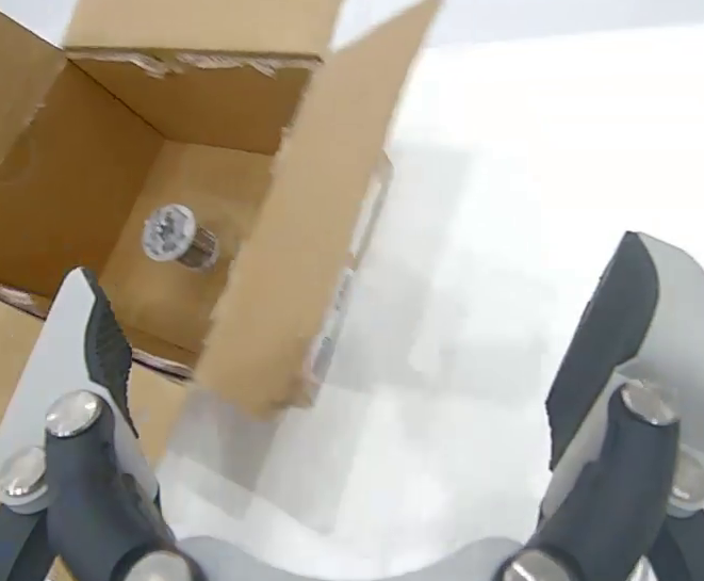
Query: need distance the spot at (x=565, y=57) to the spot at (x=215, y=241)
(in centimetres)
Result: 38.3 cm
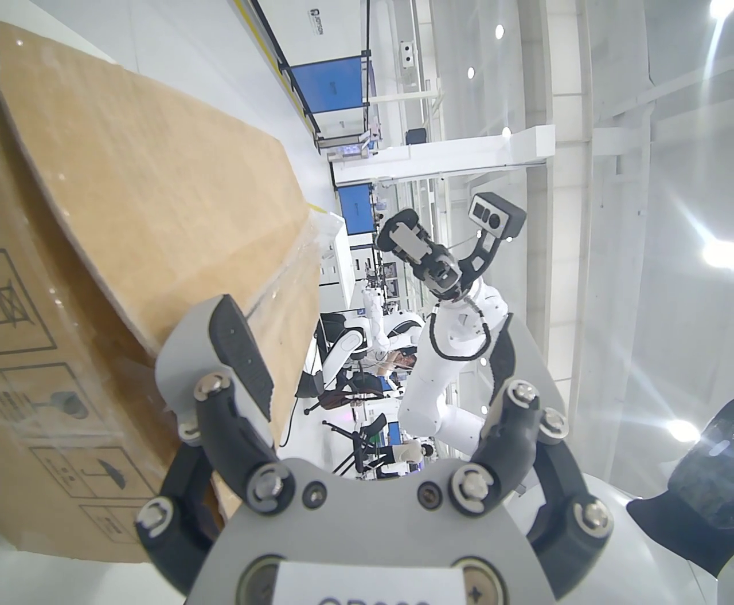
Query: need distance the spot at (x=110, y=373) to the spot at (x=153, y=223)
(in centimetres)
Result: 5.6 cm
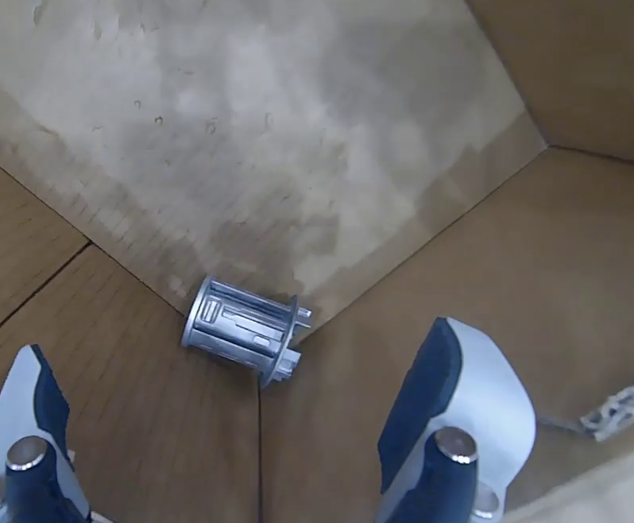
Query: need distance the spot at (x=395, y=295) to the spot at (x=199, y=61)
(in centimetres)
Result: 17.0 cm
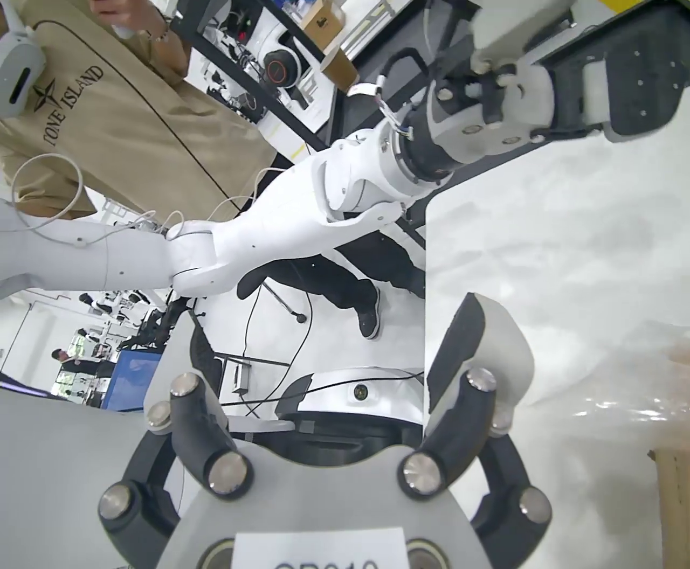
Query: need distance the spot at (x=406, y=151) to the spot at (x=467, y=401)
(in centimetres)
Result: 19.9 cm
